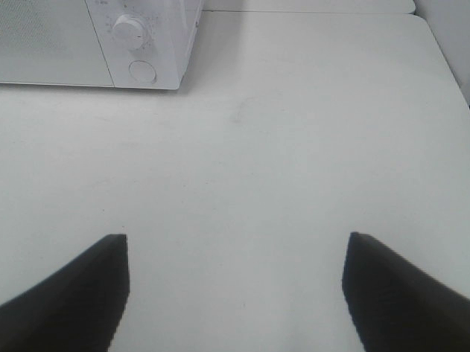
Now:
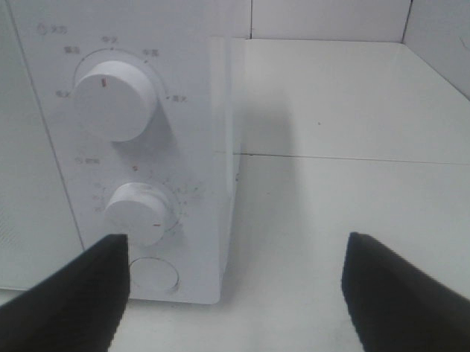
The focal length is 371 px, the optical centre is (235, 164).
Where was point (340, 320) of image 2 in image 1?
[246, 99]
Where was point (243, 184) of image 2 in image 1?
[203, 30]
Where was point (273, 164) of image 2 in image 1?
[226, 16]
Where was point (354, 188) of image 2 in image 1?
[279, 32]
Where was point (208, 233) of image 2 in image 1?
[167, 44]
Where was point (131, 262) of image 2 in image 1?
[130, 64]
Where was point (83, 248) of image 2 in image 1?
[103, 54]
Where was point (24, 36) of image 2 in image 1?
out of view
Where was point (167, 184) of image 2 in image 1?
[142, 15]
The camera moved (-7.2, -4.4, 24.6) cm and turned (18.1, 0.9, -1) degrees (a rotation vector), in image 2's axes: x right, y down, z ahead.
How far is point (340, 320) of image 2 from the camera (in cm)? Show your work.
Match in image 1: (246, 99)
Lens distortion: small
With the camera's turn undone = (246, 99) rotated by (-18.1, -0.9, 1) degrees = (240, 217)
Parallax in y = 217 - 320 = -103 px
Pixels from centre = 217 - 164 = 53 px
Depth = (focal length * move down - pixels from centre * move ahead) / parallax = (371 * (-4.4) - 53 * 24.6) / (-103) = (-1632.4 - 1303.8) / (-103) = -2936.2 / (-103) = 28.5 cm
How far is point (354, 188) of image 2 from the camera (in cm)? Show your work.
Match in image 1: (279, 32)
Lens distortion: small
With the camera's turn undone = (279, 32) rotated by (-18.1, -0.9, 1) degrees = (272, 155)
Parallax in x = 272 - 354 = -82 px
Pixels from centre = 272 - 235 = 37 px
Depth = (focal length * move right - pixels from centre * move ahead) / parallax = (371 * (-7.2) - 37 * 24.6) / (-82) = (-2671.2 - 910.2) / (-82) = -3581.4 / (-82) = 43.7 cm
